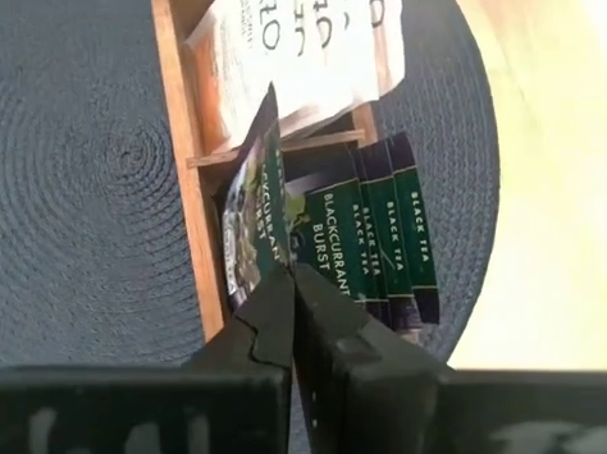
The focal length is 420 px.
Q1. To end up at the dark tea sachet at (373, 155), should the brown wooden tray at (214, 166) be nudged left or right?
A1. right

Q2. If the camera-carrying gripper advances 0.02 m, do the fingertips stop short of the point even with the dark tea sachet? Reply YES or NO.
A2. YES.

